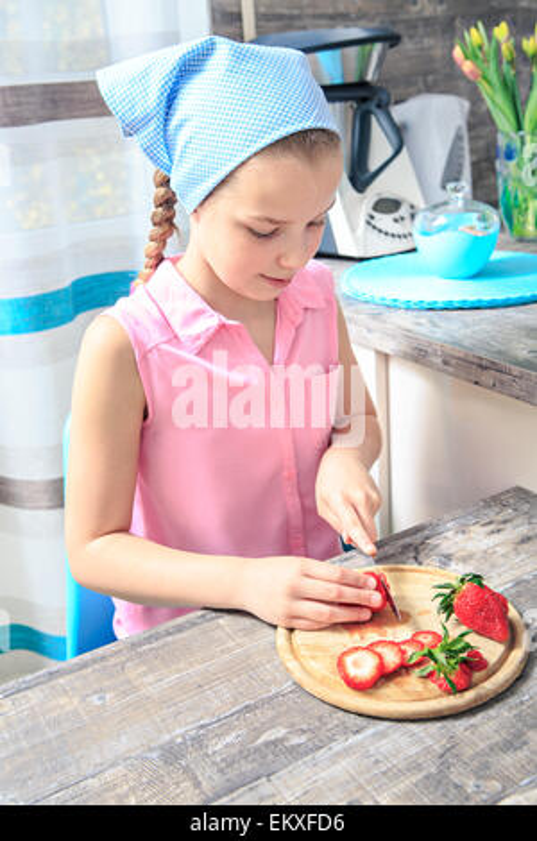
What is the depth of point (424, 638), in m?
0.734
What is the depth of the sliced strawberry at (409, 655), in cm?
71.9
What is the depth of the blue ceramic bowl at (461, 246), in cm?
141.4
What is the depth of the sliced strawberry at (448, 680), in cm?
67.0
